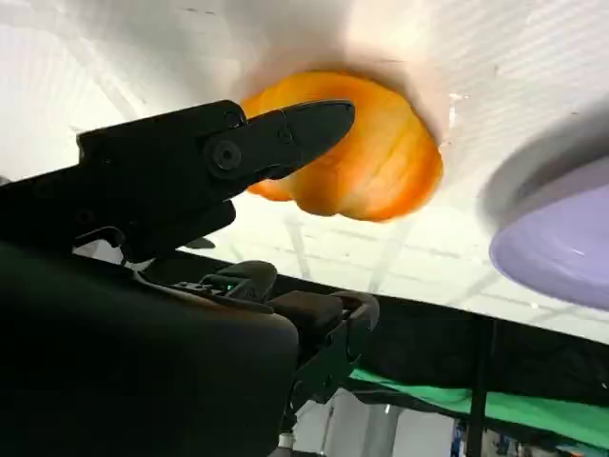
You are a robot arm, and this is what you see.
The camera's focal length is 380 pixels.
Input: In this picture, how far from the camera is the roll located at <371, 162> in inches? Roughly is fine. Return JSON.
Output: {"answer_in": 6}
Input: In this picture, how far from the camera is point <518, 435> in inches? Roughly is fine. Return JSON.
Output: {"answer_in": 42}
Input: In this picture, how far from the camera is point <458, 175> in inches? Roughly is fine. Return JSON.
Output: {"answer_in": 8}
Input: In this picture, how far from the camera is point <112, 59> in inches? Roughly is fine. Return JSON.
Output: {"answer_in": 7}
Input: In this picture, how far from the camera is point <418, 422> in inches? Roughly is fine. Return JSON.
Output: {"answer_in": 60}
